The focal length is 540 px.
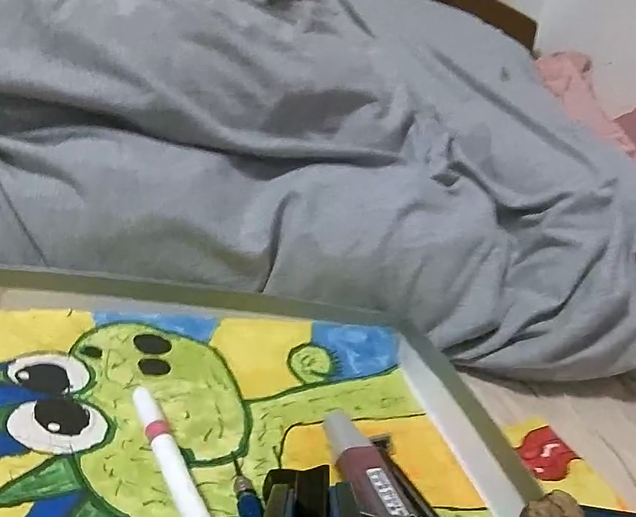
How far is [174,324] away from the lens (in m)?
0.355

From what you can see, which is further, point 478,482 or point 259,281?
point 259,281

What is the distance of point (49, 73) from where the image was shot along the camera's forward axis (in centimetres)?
35.6

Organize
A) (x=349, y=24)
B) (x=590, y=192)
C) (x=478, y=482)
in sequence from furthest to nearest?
(x=349, y=24) → (x=590, y=192) → (x=478, y=482)

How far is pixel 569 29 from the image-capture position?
4.030ft

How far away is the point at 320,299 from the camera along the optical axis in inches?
15.40

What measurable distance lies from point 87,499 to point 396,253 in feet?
0.885

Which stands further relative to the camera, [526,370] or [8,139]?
[526,370]

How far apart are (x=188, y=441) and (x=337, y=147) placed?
0.266 metres

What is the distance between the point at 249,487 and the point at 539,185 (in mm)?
382

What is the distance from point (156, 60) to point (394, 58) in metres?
0.313

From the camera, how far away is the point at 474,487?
0.285 m

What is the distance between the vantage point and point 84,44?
0.363 metres

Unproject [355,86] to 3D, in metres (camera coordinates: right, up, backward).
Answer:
(0.033, 0.157, -0.473)

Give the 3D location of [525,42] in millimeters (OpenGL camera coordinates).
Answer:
(535, 594, -1277)

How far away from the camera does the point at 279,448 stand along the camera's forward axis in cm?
27.6

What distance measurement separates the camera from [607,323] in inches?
16.19
